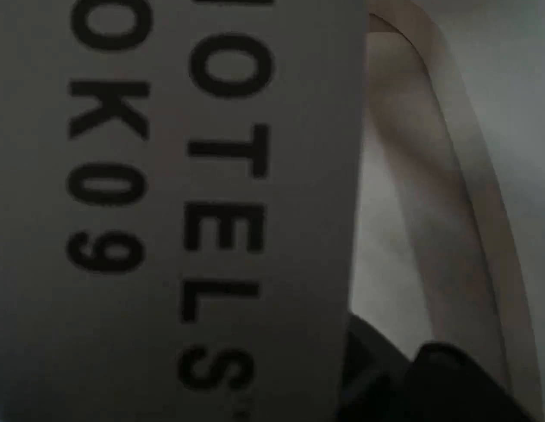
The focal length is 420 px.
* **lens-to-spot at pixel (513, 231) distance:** 170 cm
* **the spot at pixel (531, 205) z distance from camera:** 174 cm
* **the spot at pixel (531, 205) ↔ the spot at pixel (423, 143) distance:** 48 cm
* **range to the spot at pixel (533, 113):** 181 cm
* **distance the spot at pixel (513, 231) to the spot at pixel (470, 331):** 43 cm
